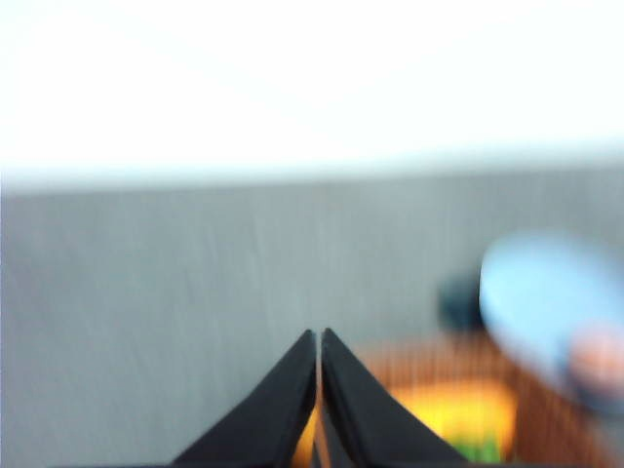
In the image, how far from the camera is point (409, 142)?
828 mm

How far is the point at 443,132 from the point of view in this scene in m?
0.828

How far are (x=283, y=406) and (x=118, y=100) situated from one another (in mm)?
682

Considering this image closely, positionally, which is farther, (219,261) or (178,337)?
(219,261)

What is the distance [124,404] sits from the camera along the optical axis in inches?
14.89

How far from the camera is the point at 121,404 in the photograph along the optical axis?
0.378 metres

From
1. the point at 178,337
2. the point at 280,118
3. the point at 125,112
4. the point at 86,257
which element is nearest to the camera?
the point at 178,337

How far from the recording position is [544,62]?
78.2cm

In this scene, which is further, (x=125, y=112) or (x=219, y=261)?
(x=125, y=112)

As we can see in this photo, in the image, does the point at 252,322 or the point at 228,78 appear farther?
the point at 228,78

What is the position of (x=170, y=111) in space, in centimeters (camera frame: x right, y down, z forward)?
(-23.7, -18.7, 68.3)

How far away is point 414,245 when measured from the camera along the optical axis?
604 mm

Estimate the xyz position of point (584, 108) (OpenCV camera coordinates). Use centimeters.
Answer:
(49.6, -23.8, 85.0)

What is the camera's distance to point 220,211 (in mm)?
645

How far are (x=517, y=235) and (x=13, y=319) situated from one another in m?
0.629

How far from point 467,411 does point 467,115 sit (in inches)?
24.51

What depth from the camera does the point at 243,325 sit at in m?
0.463

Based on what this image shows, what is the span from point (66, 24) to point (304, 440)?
0.673 meters

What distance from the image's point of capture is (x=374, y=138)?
0.806 m

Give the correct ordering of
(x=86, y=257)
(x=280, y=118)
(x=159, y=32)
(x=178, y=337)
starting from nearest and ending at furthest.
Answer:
1. (x=178, y=337)
2. (x=86, y=257)
3. (x=159, y=32)
4. (x=280, y=118)

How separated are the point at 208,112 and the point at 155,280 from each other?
30.9 cm

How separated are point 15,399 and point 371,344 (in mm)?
321

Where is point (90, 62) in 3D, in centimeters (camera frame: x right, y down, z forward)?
(-32.5, -23.7, 61.7)
